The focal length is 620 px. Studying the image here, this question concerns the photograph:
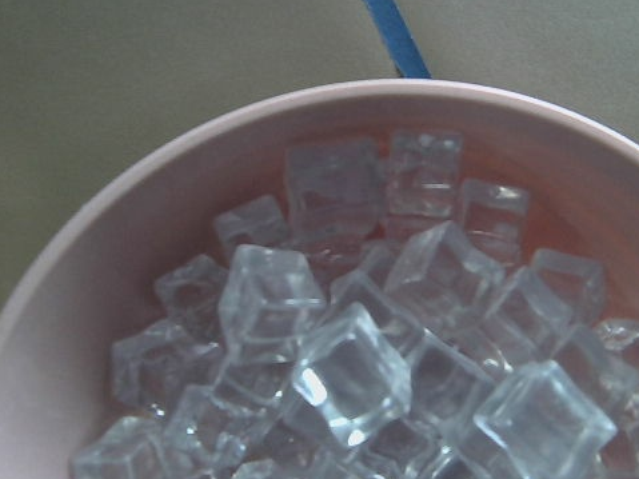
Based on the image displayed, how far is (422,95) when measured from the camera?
0.132 m

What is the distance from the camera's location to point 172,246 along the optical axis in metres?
0.181

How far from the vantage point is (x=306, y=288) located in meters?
0.165

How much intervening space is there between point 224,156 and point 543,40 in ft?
0.478

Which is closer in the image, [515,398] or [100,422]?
[515,398]

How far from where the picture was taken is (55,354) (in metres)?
0.158

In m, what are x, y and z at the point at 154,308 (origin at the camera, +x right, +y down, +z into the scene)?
(-0.050, 0.021, 0.193)

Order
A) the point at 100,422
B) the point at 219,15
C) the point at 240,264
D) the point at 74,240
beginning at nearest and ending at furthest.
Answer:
1. the point at 74,240
2. the point at 240,264
3. the point at 100,422
4. the point at 219,15

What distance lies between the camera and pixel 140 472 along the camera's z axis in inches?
7.01

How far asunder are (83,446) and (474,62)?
0.606 feet

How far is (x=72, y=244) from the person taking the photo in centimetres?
13.5

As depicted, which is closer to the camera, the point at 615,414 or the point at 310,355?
the point at 310,355

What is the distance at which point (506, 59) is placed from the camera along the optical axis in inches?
9.03

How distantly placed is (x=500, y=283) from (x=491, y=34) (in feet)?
0.354

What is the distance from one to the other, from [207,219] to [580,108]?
0.485 ft

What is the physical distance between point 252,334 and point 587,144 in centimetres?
9.4

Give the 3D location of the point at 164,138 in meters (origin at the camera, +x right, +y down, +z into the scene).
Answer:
(-0.057, -0.038, 0.233)

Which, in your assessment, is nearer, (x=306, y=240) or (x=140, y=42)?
(x=306, y=240)

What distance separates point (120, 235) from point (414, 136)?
3.01 inches

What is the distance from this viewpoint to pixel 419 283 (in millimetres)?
168

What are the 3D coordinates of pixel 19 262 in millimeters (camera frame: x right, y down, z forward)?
(-111, 8, 236)

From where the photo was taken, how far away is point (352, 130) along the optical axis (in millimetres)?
157

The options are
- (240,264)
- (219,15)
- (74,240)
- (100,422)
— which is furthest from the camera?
(219,15)
